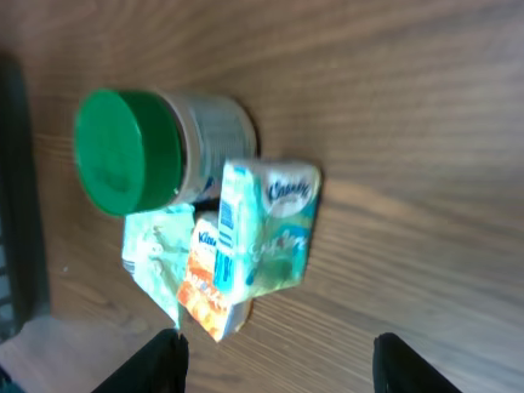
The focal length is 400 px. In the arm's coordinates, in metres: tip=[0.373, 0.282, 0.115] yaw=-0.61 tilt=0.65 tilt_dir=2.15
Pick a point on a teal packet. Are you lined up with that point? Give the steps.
Teal packet: at (269, 197)
Going straight down, the gripper lands at: (433, 237)
Offset right in the picture: about -0.069 m
Offset up in the picture: about 0.019 m
Picture right, in the arm's axes = (cos(yaw), sin(yaw)) = (cos(-0.61), sin(-0.61)) = (0.820, -0.573)
Picture up, in the arm's axes = (-sin(yaw), cos(yaw)) = (0.573, 0.820)
Move = offset right * picture right + offset up * picture up = -0.069 * (0.820, -0.573) + 0.019 * (0.573, 0.820) = (-0.046, 0.055) m
New position = tip + move = (0.373, 0.282) + (-0.046, 0.055) = (0.327, 0.337) m
Length of the move = sqrt((-0.046)^2 + 0.055^2) = 0.072 m
Lined up (within 0.02 m)? 0.072 >= 0.02, so no
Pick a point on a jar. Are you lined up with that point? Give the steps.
Jar: at (155, 140)
Going straight down, the gripper lands at: (433, 237)
Offset right in the picture: about -0.110 m
Offset up in the picture: about 0.046 m
Picture right, in the arm's axes = (cos(yaw), sin(yaw)) = (cos(-0.61), sin(-0.61)) = (0.820, -0.573)
Picture up, in the arm's axes = (-sin(yaw), cos(yaw)) = (0.573, 0.820)
Move = offset right * picture right + offset up * picture up = -0.110 * (0.820, -0.573) + 0.046 * (0.573, 0.820) = (-0.064, 0.101) m
New position = tip + move = (0.373, 0.282) + (-0.064, 0.101) = (0.309, 0.383) m
Length of the move = sqrt((-0.064)^2 + 0.101^2) = 0.120 m
Lined up (within 0.02 m)? 0.120 >= 0.02, so no
